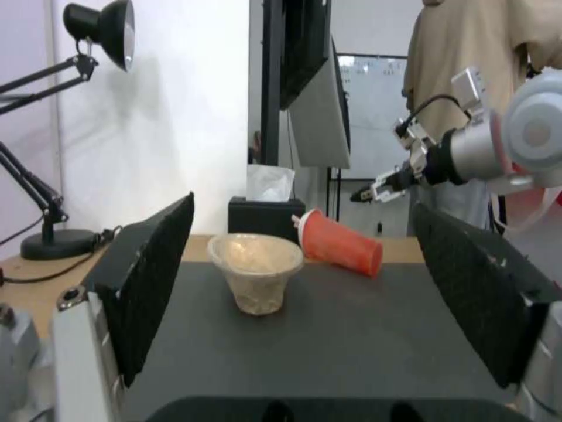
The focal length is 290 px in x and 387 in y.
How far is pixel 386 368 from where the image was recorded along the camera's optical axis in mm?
336

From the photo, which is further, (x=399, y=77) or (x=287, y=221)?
(x=399, y=77)

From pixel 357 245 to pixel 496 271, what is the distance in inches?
20.53

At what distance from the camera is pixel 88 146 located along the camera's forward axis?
80.8cm

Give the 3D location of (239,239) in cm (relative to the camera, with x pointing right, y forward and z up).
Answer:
(-7.4, 54.1, -3.6)

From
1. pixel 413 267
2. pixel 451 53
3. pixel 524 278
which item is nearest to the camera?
pixel 524 278

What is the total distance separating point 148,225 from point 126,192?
2.721 feet

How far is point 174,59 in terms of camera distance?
808 millimetres

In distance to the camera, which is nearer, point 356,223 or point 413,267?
point 413,267

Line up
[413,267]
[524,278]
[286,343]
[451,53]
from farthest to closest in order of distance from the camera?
1. [451,53]
2. [413,267]
3. [286,343]
4. [524,278]

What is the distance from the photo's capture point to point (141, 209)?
0.834 metres

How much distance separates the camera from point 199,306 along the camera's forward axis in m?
0.452

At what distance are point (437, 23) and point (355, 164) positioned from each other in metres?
1.643

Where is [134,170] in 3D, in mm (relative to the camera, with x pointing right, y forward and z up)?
(-417, 824, 96)

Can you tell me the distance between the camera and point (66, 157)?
31.72 inches

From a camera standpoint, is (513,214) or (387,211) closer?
(513,214)

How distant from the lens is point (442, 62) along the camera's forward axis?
1088 mm

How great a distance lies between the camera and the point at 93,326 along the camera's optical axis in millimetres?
70

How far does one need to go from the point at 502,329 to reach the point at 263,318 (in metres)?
0.372

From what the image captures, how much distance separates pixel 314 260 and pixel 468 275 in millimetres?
573

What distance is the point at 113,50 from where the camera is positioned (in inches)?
25.05

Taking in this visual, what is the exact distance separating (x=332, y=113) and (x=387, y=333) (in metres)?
1.500

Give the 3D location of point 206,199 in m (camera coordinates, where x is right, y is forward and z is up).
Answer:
(-0.213, 0.848, 0.033)
